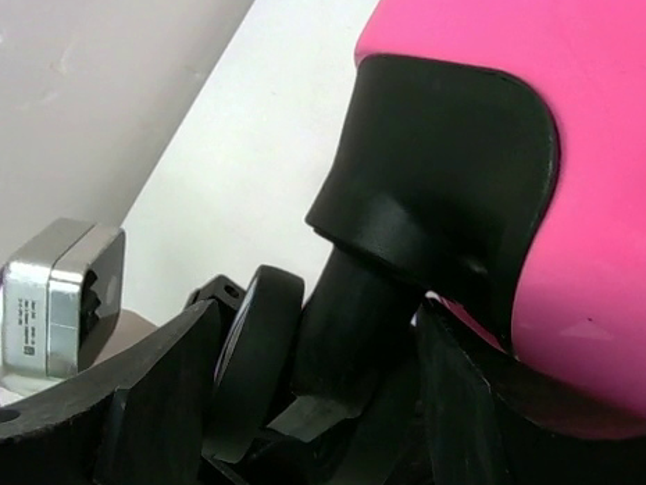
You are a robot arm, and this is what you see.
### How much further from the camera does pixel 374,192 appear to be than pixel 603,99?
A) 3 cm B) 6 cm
A

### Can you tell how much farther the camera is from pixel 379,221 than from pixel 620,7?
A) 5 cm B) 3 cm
B

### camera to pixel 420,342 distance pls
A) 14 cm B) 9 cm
A

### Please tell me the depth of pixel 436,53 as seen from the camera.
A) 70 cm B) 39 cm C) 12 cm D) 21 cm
C

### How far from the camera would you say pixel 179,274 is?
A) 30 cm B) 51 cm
B

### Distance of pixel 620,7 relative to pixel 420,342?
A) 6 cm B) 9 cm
B

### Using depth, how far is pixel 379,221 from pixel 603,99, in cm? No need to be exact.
5 cm

